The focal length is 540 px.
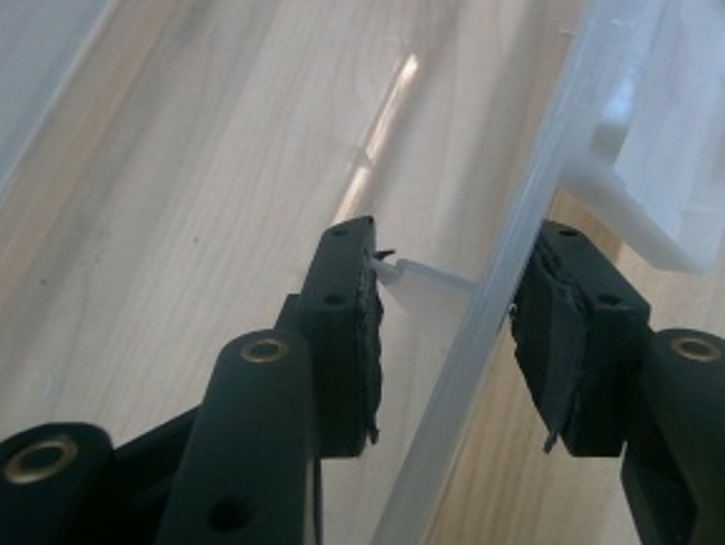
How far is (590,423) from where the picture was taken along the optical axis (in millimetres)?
81

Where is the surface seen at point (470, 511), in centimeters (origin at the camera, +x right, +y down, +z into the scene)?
(3.2, 7.0, 15.5)

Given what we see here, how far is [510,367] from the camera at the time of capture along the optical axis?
0.162 m

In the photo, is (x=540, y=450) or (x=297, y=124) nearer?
(x=540, y=450)

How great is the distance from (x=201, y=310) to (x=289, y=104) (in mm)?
84

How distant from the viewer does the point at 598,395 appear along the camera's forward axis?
0.261 ft

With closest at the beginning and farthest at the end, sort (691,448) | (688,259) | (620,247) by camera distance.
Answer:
(691,448) < (688,259) < (620,247)

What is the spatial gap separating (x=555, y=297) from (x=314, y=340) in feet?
0.132

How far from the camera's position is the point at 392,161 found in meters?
0.194

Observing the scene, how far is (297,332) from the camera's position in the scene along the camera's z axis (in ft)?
0.272

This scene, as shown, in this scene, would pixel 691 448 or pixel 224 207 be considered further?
pixel 224 207

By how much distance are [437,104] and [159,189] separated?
11.2cm

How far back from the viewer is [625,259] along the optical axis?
0.163m

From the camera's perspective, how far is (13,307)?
22.2 cm

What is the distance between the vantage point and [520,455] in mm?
155

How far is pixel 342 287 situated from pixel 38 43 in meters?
0.248

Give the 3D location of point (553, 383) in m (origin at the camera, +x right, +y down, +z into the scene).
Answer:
(0.032, 0.019, 0.089)

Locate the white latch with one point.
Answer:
(686,139)
